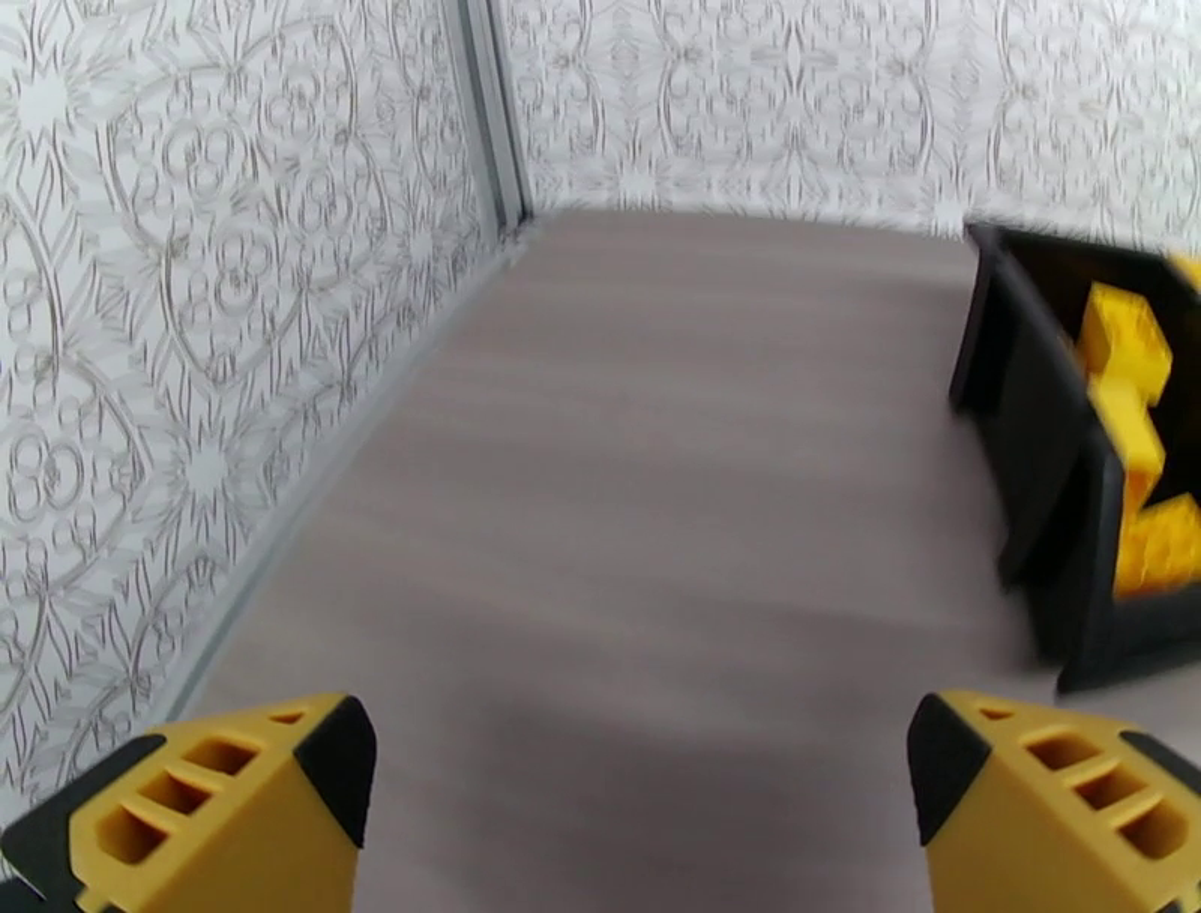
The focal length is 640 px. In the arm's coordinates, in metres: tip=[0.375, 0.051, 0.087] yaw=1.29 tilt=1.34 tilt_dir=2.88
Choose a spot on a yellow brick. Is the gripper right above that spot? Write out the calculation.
Yellow brick: pixel (1119, 404)
Going straight down, the gripper lands at: (650, 851)
Error right in the picture ≈ 0.185 m
Error up in the picture ≈ 0.106 m
Picture right, in the arm's axes = (cos(yaw), sin(yaw)) = (cos(1.29), sin(1.29)) = (0.277, 0.961)
Picture up, in the arm's axes = (-sin(yaw), cos(yaw)) = (-0.961, 0.277)
Move = error right * picture right + error up * picture up = 0.185 * (0.277, 0.961) + 0.106 * (-0.961, 0.277) = (-0.051, 0.207) m
Goal = tip + move = (0.375, 0.051) + (-0.051, 0.207) = (0.324, 0.258) m
Length of the move = sqrt((-0.051)^2 + 0.207^2) = 0.213 m
Lined up (within 0.02 m)? 0.213 >= 0.02, so no
